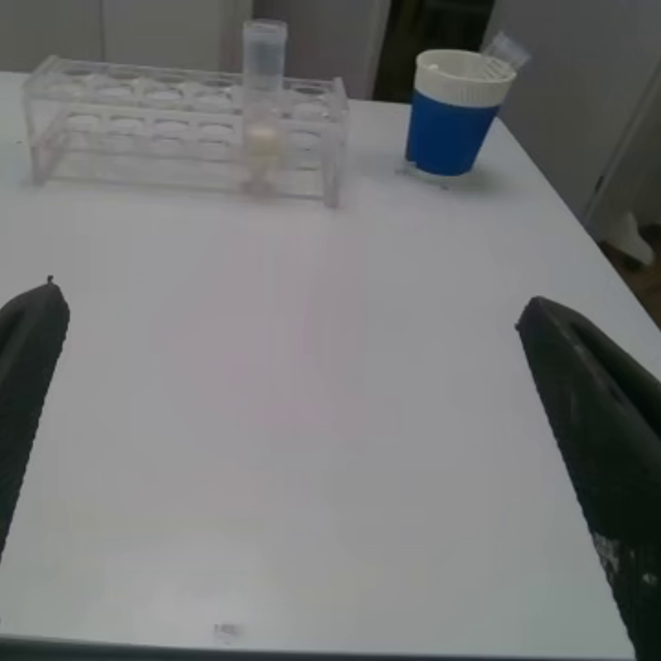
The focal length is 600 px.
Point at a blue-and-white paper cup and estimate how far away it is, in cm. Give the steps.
Pixel: (461, 76)
Opposite edges: (452, 174), (468, 52)
Size in the image = sqrt((468 - 452)**2 + (174 - 52)**2) = 123 px
True size ~ 10.0 cm
Distance = focal length * true size / size in the image = 600 * 10.0 / 123 = 48.8 cm
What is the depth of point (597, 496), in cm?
8.5
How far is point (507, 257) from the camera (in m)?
0.428
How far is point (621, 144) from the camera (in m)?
1.440
